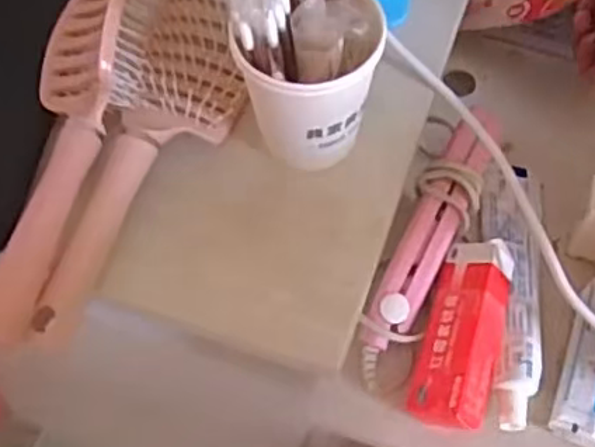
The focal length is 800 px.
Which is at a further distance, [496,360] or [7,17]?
[7,17]

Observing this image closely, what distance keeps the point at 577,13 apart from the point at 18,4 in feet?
1.258

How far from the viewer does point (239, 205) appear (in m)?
0.428

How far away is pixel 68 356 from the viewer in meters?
1.106

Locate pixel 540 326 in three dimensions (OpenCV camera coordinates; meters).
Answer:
(0.146, 0.062, 0.473)

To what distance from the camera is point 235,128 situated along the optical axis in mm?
445

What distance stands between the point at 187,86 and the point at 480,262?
0.655ft

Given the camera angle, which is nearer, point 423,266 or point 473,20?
point 423,266

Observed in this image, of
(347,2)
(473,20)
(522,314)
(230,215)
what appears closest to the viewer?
(347,2)

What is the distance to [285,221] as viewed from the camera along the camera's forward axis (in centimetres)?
42.1

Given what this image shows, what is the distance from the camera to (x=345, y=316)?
15.54 inches

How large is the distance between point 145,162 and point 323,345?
129mm

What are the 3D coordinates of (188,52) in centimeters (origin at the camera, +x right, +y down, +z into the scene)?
(-5.9, -9.3, 43.4)

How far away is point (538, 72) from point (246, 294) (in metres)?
0.318

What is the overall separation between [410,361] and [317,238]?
4.16 inches

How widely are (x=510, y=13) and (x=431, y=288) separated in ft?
0.689

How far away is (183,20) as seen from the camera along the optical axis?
1.443 feet

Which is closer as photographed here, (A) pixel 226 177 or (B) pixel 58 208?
(B) pixel 58 208

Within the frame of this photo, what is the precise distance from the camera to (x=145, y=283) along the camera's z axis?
0.407 meters

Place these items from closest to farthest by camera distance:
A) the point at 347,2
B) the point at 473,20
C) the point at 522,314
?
the point at 347,2 < the point at 522,314 < the point at 473,20

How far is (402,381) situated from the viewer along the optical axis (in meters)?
0.468

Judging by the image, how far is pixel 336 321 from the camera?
39.3 cm

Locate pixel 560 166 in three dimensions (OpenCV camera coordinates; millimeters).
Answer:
(183, -39, 539)
